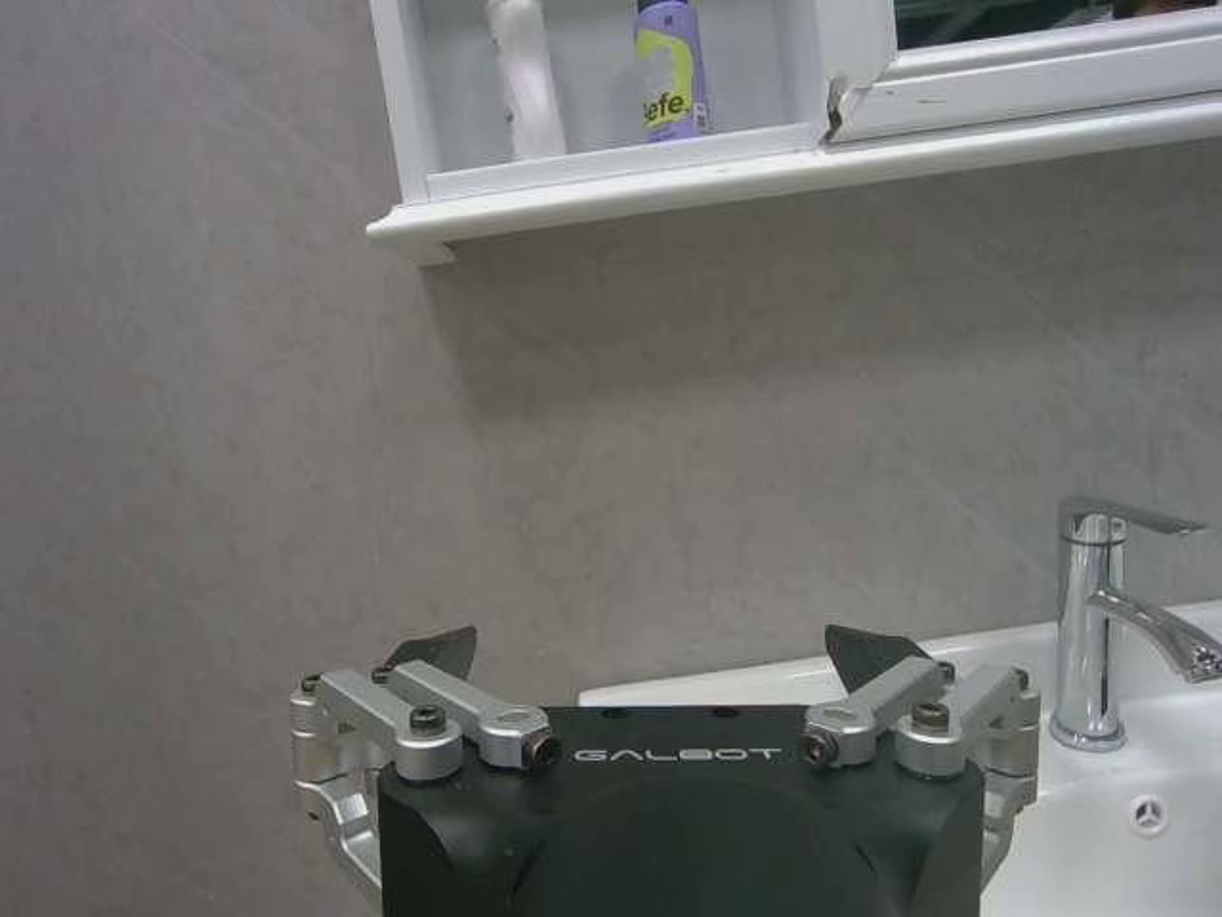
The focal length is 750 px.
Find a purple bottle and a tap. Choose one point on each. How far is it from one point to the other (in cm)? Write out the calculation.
Purple bottle: at (669, 33), depth ≈ 49.9 cm
Tap: at (1093, 526), depth ≈ 53.5 cm
Offset across the image ≈ 45.3 cm
Depth offset = 53.5 − 49.9 = 3.6 cm
Total distance = √(offset across the image² + depth offset²) = √(45.3² + 3.6²) = 45.4 cm
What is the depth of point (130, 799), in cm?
65.6
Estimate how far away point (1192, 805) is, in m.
0.530
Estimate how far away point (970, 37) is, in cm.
48.7
